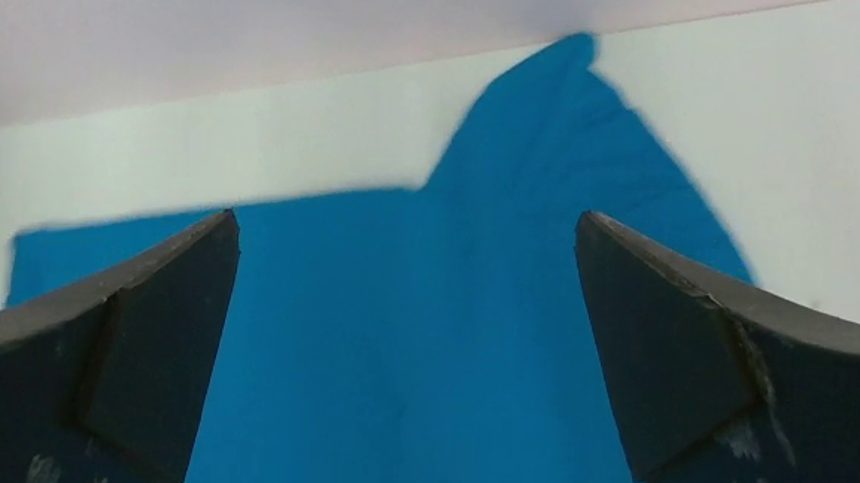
Query: Approach-axis distance from fingertips to the blue cloth seen at (409,365), please. Measure in centimeters.
Result: 7 cm
